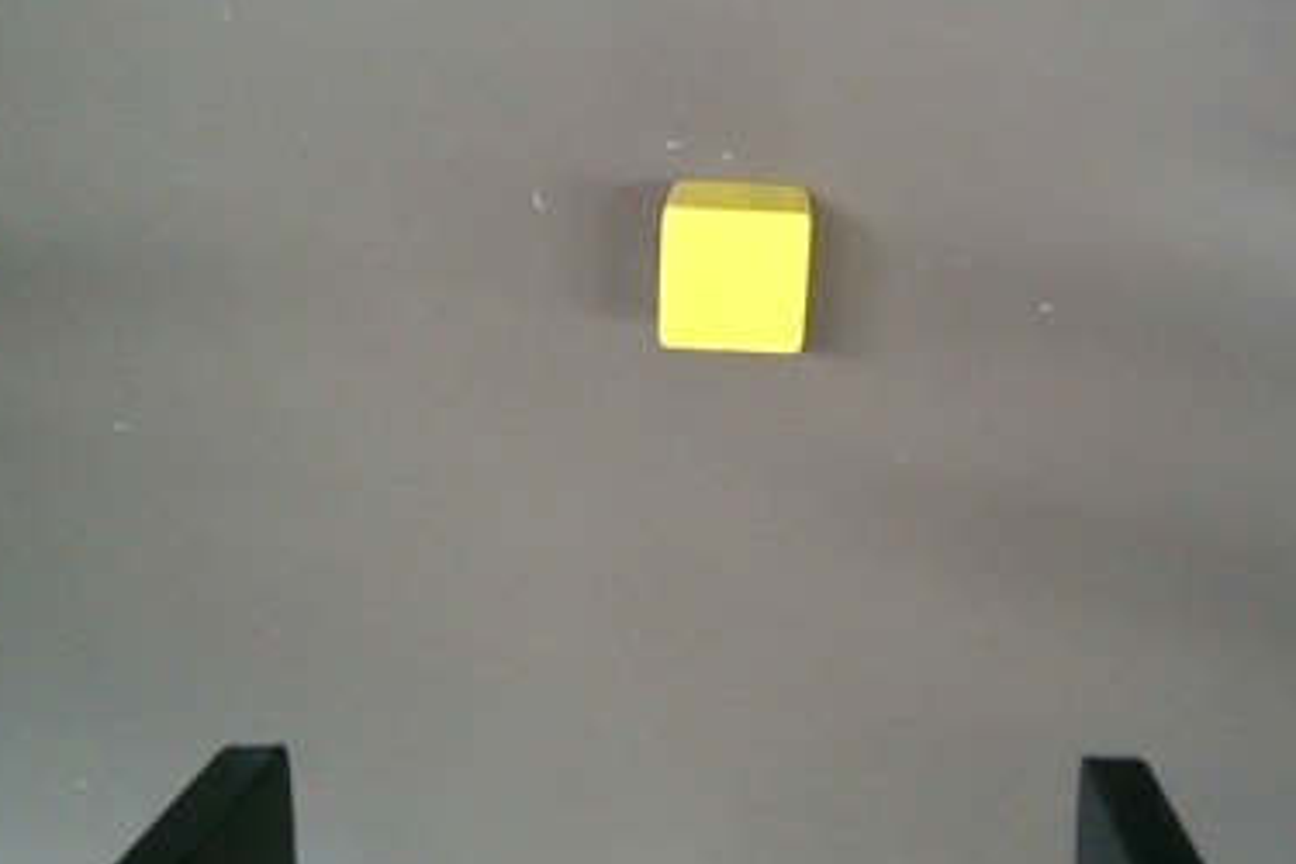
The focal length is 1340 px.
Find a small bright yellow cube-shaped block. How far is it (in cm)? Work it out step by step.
Position in the image: (734, 264)
Endpoints: (736, 181), (736, 354)
Size in the image = 354 - 181 = 173 px
Physical size: about 6.1 cm
Distance = focal length * physical size / size in the image = 1340 * 6.1 / 173 = 47.2 cm
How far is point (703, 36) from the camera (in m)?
0.472
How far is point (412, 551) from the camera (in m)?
0.534
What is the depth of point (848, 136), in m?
0.482
